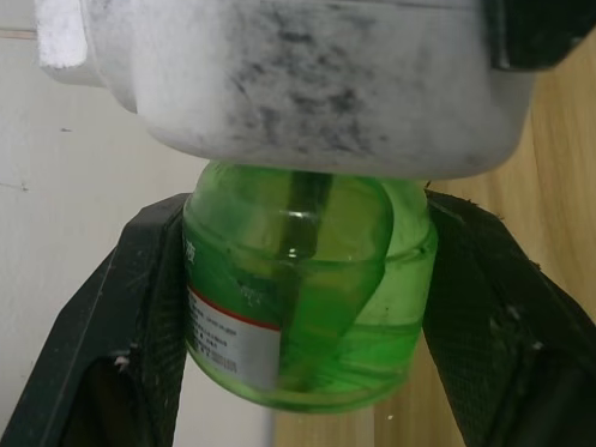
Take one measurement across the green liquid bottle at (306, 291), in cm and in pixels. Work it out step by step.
Actual span ≈ 3.7 cm
Edges: (186, 279), (425, 303)
Span in the image = √((425 - 186)² + (303 - 279)²) = 240 px
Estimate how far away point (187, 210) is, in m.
0.077
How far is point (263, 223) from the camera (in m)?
0.066
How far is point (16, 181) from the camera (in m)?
0.186
